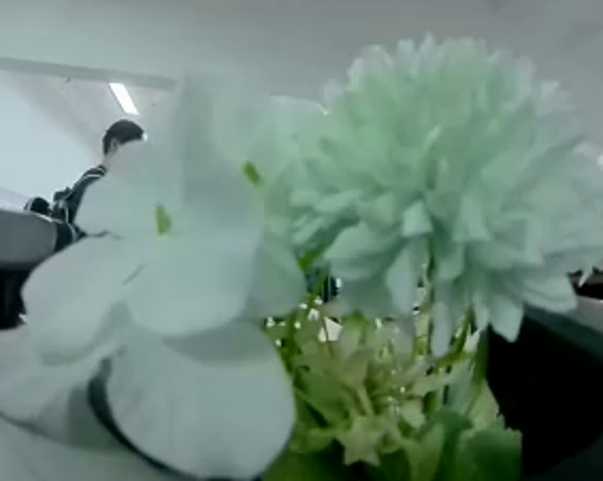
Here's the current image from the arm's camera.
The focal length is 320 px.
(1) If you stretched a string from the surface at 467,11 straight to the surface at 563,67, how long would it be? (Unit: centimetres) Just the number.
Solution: 173
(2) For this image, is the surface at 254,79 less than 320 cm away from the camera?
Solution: yes
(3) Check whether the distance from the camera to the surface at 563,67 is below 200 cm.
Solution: no
